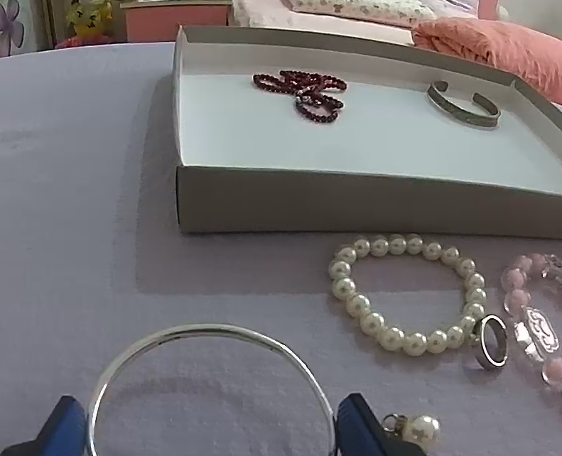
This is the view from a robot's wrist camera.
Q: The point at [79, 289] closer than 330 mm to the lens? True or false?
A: True
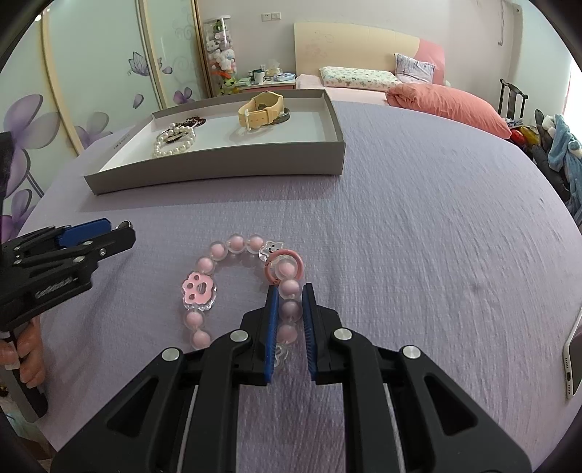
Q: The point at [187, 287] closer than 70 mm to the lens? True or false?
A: False
